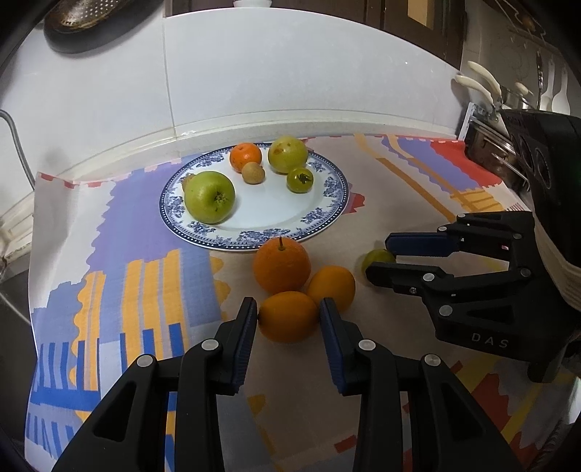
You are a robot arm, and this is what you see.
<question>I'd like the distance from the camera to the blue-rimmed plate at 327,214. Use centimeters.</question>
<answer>That's 20.9cm.</answer>
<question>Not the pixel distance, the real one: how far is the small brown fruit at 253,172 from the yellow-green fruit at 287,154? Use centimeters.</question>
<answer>About 4.6cm.</answer>
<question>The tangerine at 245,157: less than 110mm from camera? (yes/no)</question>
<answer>no</answer>
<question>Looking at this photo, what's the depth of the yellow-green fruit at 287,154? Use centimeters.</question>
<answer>24.7cm or so.</answer>
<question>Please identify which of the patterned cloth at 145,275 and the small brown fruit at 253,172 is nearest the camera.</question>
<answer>The patterned cloth is nearer.</answer>
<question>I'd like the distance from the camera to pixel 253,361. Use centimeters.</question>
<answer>Looks like 12.7cm.</answer>
